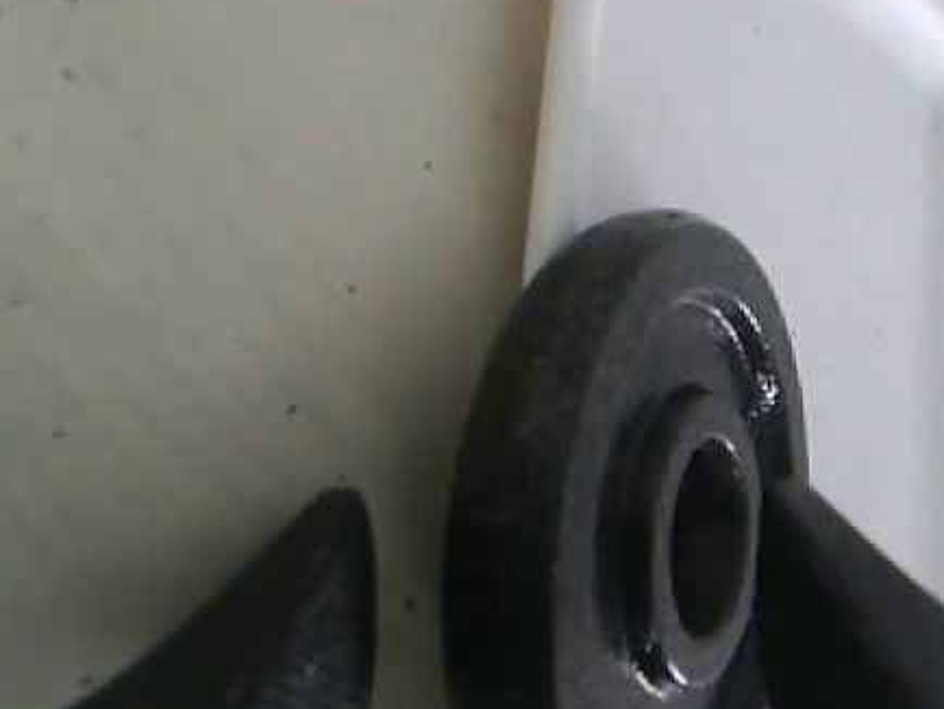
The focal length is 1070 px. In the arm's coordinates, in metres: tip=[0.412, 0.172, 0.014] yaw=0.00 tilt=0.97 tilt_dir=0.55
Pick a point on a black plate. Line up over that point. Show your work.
Black plate: pixel (533, 623)
Going straight down, the gripper lands at: (565, 555)
Error right in the image ≈ -0.005 m
Error up in the image ≈ -0.007 m
Image right, in the arm's axes = (cos(yaw), sin(yaw)) = (cos(0.00), sin(0.00)) = (1.000, 0.000)
Image up, in the arm's axes = (-sin(yaw), cos(yaw)) = (0.000, 1.000)
Move = error right * image right + error up * image up = -0.005 * (1.000, 0.000) + (-0.007) * (0.000, 1.000) = (-0.005, -0.007) m
Goal = tip + move = (0.412, 0.172) + (-0.005, -0.007) = (0.407, 0.165) m
Distance to move = sqrt((-0.005)^2 + (-0.007)^2) = 0.009 m
Lined up to begin with (within 0.02 m)? 0.009 < 0.02, so yes
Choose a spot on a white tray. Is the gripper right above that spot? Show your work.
White tray: pixel (792, 122)
Going straight down, the gripper lands at: (565, 555)
Error right in the image ≈ 0.104 m
Error up in the image ≈ 0.072 m
Image right, in the arm's axes = (cos(yaw), sin(yaw)) = (cos(0.00), sin(0.00)) = (1.000, 0.000)
Image up, in the arm's axes = (-sin(yaw), cos(yaw)) = (0.000, 1.000)
Move = error right * image right + error up * image up = 0.104 * (1.000, 0.000) + 0.072 * (0.000, 1.000) = (0.104, 0.072) m
Goal = tip + move = (0.412, 0.172) + (0.104, 0.072) = (0.516, 0.244) m
Distance to move = sqrt(0.104^2 + 0.072^2) = 0.126 m
Lined up (within 0.02 m)? 0.126 >= 0.02, so no
